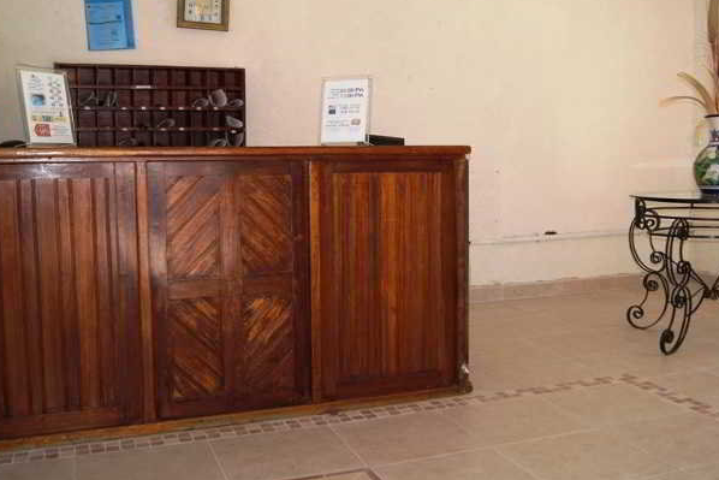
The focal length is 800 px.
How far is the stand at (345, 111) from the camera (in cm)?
353.1
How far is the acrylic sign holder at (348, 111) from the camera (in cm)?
353.1
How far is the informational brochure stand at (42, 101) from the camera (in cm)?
307.8
